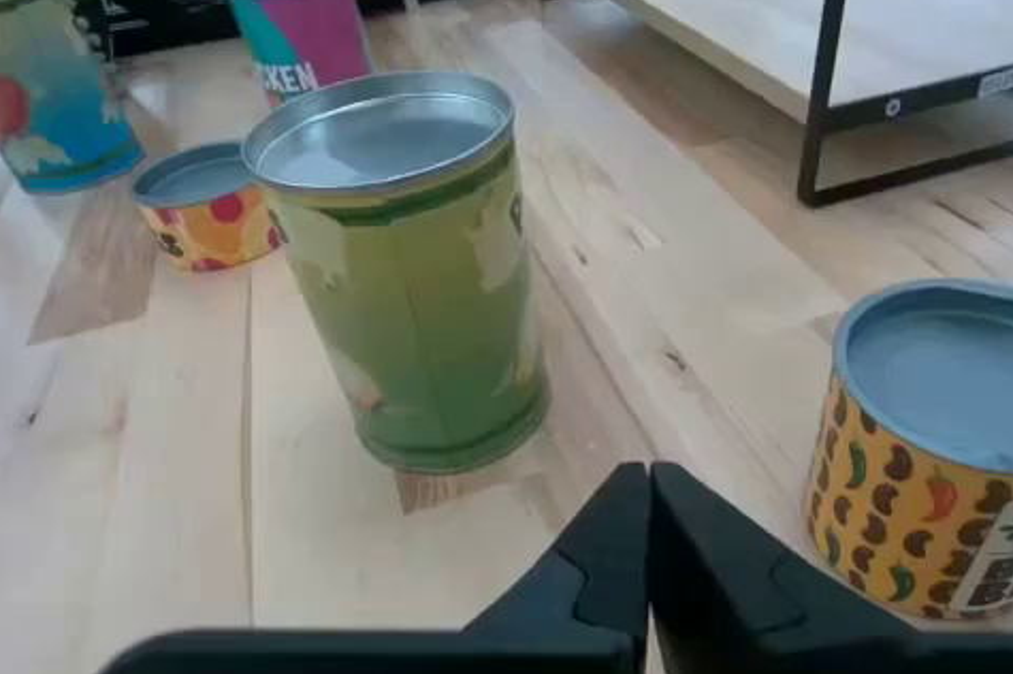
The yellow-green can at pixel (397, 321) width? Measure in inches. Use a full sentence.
To grasp the yellow-green can at pixel (397, 321), the gripper must open about 2.4 in.
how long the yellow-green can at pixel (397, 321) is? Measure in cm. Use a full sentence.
The maximum extent of the yellow-green can at pixel (397, 321) is roughly 11.6 cm.
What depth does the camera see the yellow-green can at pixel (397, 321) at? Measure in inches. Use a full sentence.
The depth of the yellow-green can at pixel (397, 321) is 7.0 in.
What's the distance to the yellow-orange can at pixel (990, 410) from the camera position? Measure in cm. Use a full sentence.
The estimated depth of the yellow-orange can at pixel (990, 410) from the camera is 14.9 cm.
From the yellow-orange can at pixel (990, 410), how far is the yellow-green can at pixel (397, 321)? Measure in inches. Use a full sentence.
As the crow flies, the yellow-orange can at pixel (990, 410) to the yellow-green can at pixel (397, 321) is 5.5 in.
